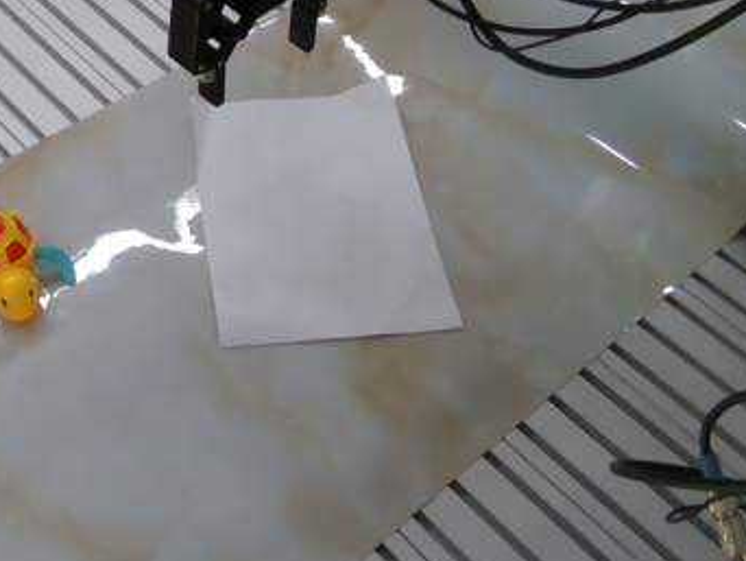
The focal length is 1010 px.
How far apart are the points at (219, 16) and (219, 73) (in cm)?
4.0
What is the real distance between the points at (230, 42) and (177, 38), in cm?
3.6
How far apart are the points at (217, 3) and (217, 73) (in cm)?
4.7
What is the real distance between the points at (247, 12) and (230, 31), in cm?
1.8
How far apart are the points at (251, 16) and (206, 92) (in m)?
0.065
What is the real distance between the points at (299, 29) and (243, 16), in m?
0.097
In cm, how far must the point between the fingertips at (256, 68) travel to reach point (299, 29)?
4.6
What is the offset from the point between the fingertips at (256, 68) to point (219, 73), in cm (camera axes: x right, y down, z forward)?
-2.7, 1.3, -4.9
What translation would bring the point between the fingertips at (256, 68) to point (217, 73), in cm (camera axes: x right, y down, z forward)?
-2.8, 1.3, -4.8
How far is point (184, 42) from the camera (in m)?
0.681
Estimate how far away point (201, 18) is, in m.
0.650
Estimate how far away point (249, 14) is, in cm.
67.3
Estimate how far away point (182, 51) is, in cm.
67.8
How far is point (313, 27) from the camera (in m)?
0.745
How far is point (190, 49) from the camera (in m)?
0.666
